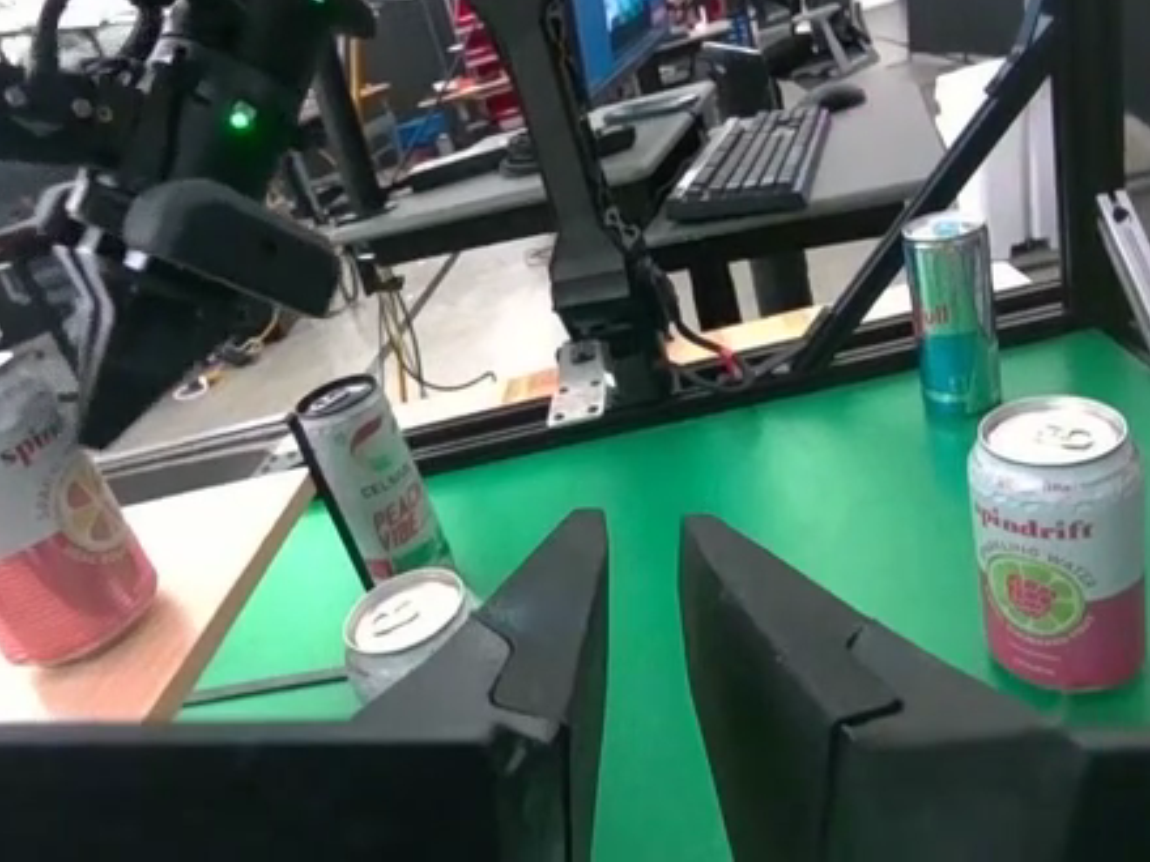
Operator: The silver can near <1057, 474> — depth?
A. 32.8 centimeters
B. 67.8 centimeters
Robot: A
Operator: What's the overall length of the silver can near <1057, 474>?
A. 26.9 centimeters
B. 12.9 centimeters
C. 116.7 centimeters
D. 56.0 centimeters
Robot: B
